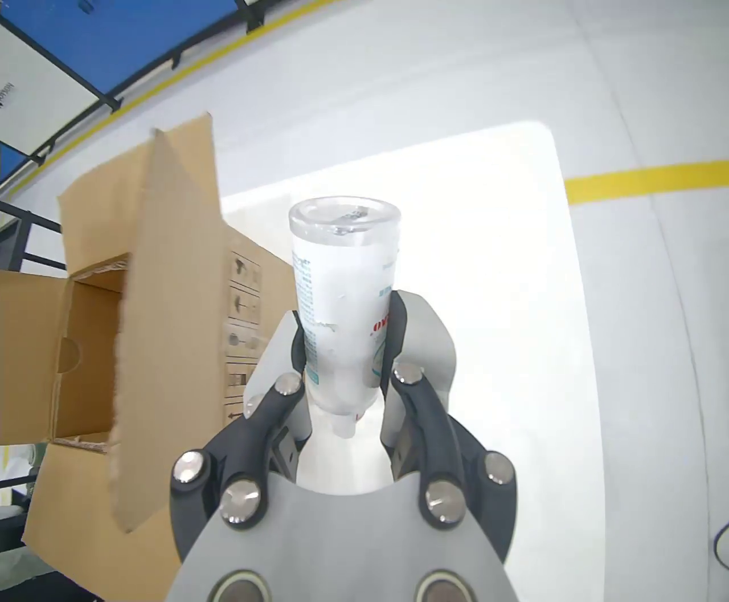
Operator: Does the camera see the spot at x=288, y=5 from a shorter distance than the spot at x=465, y=67?
A: No
B: Yes
Robot: A
Operator: Does the camera see the spot at x=472, y=127 from a shorter distance than the spot at x=271, y=97?
A: Yes
B: No
Robot: A
Operator: Does the camera see the spot at x=188, y=91 from a shorter distance than the spot at x=585, y=84?
A: Yes
B: No
Robot: B
Operator: Would you say the spot at x=361, y=125 lies more than 9.9 feet from where the camera is?
A: No
B: Yes
Robot: A
Operator: Distance from the spot at x=361, y=125 to the spot at x=465, y=67?
A: 2.9 feet
B: 1.7 feet
Robot: B
Operator: How far from the spot at x=288, y=5 is the spot at x=585, y=84?
A: 4.4 feet
B: 8.9 feet
C: 6.2 feet
Robot: C
Operator: Please give distance of the spot at x=271, y=97 from the spot at x=188, y=91.
A: 5.9 feet
B: 1.2 feet
C: 2.7 feet
D: 13.0 feet
Robot: C
